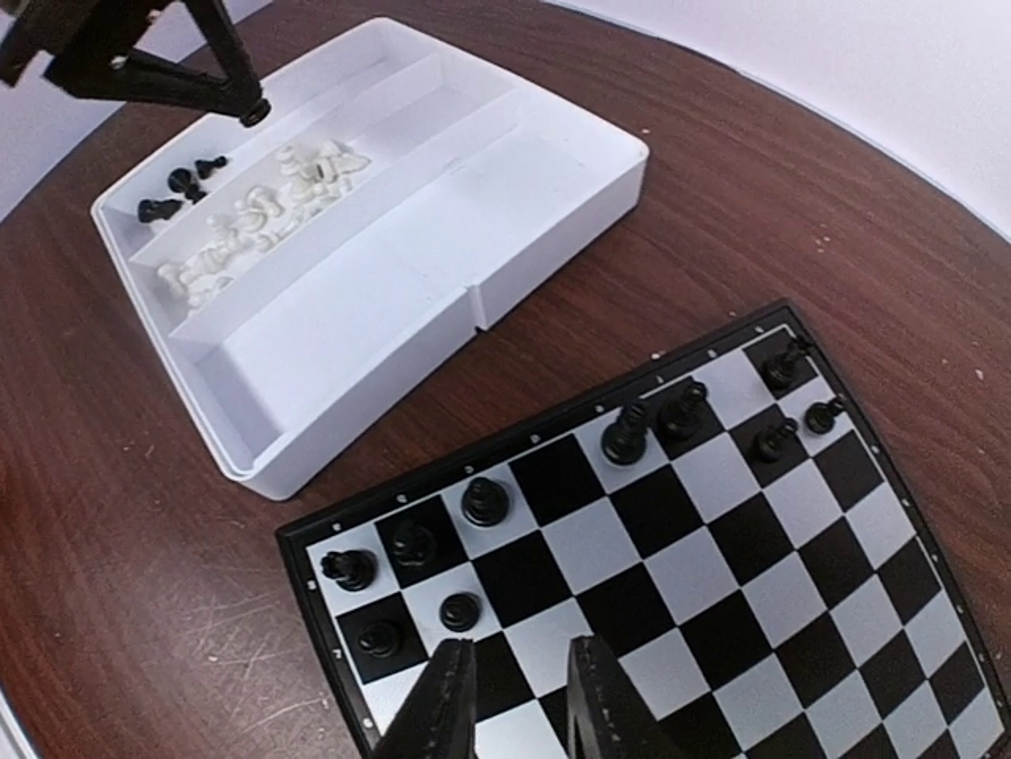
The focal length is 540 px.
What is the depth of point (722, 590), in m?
0.199
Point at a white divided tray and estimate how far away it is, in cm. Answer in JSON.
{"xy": [490, 181], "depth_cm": 31.9}
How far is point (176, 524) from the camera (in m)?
0.234
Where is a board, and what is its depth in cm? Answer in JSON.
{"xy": [781, 609], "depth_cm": 19.3}
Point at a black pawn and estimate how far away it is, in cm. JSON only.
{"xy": [623, 441], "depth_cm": 21.8}
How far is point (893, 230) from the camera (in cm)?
30.2
